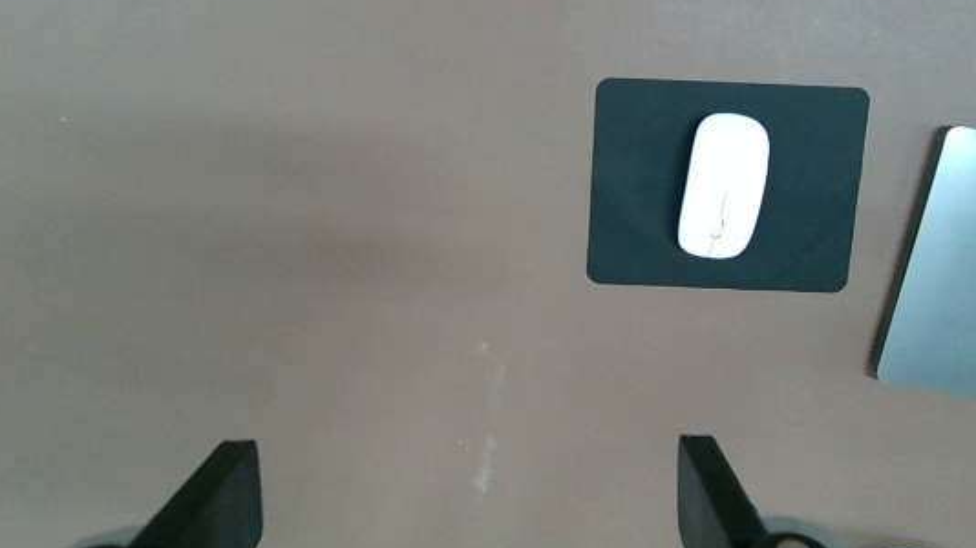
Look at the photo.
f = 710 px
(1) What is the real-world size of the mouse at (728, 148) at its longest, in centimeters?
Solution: 11.3cm
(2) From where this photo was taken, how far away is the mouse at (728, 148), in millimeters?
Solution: 536mm
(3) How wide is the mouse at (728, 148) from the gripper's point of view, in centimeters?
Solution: 6.1cm
